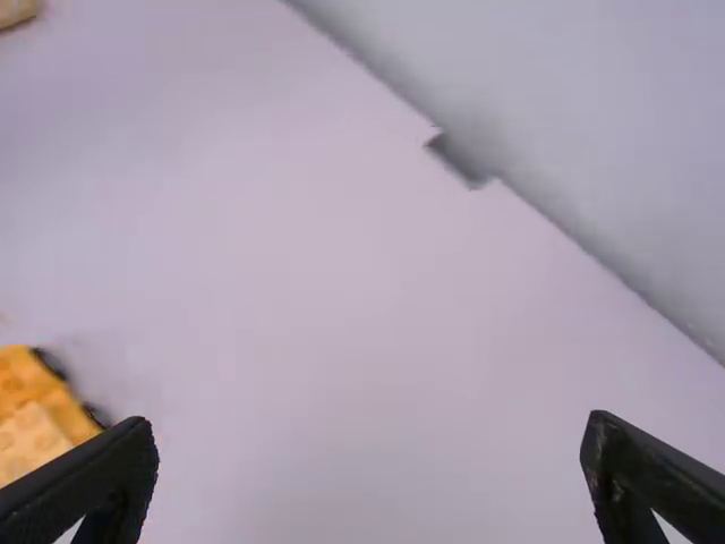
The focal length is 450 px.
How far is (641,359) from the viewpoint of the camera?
1.172ft

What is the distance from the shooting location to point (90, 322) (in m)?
0.297

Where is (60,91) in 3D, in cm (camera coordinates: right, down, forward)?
(-25.8, -15.8, 37.4)

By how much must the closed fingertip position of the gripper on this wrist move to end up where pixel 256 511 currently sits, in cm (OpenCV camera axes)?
(-6.6, 10.7, 17.2)

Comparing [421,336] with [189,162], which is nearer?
[421,336]

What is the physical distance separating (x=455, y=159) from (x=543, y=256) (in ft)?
0.422

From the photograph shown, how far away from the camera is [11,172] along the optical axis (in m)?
0.334

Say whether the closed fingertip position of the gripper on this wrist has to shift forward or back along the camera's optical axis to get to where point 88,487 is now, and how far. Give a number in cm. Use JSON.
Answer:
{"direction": "back", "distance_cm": 2.1}

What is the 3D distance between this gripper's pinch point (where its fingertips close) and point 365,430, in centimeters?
21.4

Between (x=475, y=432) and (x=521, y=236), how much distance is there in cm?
17.7

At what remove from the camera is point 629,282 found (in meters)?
0.402

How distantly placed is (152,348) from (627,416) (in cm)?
34.8

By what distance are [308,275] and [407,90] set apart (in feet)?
0.792

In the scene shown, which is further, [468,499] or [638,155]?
[638,155]

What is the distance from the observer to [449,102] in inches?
16.92

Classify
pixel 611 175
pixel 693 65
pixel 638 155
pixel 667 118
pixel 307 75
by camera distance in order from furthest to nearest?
pixel 307 75, pixel 611 175, pixel 638 155, pixel 667 118, pixel 693 65

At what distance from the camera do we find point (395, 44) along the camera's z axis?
0.434m

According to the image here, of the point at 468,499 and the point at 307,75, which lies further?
the point at 307,75

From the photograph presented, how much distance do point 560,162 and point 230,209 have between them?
0.925 feet

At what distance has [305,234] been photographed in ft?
1.162

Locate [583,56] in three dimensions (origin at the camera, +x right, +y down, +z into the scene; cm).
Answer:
(16.0, -16.0, 31.9)

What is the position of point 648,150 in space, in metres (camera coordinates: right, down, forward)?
(0.211, -0.094, 0.326)

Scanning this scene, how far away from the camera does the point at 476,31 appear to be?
366 mm

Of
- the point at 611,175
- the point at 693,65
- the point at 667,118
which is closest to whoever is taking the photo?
the point at 693,65

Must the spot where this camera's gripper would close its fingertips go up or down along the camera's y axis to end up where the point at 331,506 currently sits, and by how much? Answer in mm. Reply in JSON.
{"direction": "down", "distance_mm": 107}

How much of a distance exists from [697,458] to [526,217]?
0.746ft

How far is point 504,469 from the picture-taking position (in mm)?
302
